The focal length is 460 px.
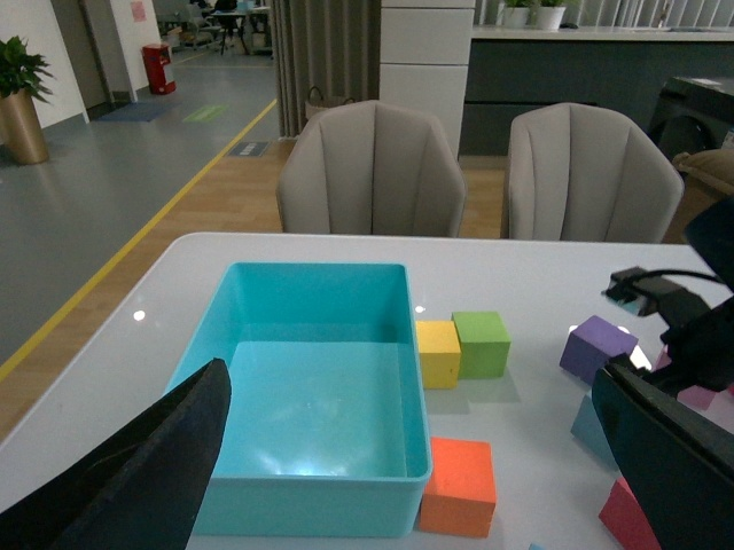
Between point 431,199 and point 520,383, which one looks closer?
point 520,383

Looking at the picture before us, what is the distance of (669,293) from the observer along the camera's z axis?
40.6cm

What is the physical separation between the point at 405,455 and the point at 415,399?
0.08m

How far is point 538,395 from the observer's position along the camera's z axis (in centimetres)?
55.8

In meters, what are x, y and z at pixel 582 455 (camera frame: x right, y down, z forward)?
(0.230, 0.186, 0.486)

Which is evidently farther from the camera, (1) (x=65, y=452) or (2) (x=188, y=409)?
(1) (x=65, y=452)

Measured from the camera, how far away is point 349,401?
543 millimetres

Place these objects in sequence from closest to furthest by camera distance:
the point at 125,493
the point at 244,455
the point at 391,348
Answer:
the point at 125,493 → the point at 244,455 → the point at 391,348

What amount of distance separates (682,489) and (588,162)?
3.479 feet

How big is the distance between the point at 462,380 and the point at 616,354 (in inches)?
7.06

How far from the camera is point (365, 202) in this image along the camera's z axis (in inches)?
40.34

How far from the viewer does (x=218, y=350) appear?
0.55 m

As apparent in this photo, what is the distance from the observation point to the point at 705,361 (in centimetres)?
35.8

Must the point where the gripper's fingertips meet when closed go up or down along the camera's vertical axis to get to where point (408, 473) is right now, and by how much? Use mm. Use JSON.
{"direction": "down", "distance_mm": 163}

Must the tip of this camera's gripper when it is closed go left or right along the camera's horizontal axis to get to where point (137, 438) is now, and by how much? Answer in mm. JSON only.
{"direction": "left", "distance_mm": 46}

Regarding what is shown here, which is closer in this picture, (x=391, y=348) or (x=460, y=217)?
(x=391, y=348)

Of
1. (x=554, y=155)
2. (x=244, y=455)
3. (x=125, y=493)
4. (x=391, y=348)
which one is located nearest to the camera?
(x=125, y=493)

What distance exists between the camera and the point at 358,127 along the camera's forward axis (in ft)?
3.25

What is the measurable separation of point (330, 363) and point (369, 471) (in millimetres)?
167

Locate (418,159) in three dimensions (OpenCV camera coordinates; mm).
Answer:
(112, -265, 994)

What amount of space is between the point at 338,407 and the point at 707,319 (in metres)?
0.37

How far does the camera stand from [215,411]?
93mm

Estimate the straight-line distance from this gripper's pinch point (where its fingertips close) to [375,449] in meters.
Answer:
0.41

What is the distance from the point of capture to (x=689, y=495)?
7.5 cm

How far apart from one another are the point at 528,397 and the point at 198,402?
1.760 feet

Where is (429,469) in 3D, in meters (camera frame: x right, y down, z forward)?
(0.048, 0.144, 0.351)

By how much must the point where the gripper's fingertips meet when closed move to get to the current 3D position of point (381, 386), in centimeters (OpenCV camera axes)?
(0.9, 10.8, 46.1)
